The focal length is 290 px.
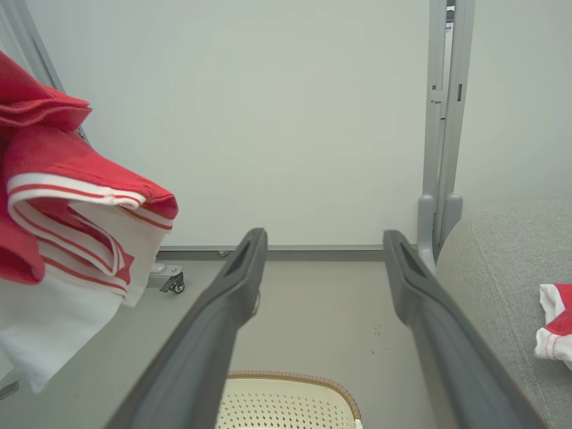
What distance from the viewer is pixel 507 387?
0.052 metres

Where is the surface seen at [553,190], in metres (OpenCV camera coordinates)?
(0.638, -0.058, 0.631)

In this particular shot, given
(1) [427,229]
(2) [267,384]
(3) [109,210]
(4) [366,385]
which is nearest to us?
(3) [109,210]

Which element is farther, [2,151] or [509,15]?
[509,15]

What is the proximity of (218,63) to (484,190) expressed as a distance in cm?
71.6

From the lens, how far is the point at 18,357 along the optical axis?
0.622 feet

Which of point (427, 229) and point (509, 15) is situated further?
point (427, 229)

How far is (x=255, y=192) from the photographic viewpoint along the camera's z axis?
0.860 meters

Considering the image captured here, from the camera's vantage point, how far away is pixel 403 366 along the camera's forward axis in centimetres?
58.9

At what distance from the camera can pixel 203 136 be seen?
2.663ft

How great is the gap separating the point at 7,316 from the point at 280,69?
64.7cm

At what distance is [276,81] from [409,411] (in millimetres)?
742

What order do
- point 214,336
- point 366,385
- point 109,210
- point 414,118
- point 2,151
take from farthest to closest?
1. point 414,118
2. point 366,385
3. point 109,210
4. point 2,151
5. point 214,336

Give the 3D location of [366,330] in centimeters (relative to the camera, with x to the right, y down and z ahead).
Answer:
(19.4, 27.8, 68.5)

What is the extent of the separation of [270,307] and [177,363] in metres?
0.787

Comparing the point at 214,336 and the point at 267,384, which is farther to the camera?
the point at 267,384

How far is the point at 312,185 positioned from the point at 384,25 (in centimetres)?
40.0

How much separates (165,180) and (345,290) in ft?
2.049

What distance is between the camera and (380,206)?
77.7 centimetres

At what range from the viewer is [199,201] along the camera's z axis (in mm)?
925

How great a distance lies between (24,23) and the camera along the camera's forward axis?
750 mm

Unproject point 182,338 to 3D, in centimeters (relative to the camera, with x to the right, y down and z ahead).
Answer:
(-2.4, 2.9, 7.0)

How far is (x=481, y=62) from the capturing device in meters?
0.556
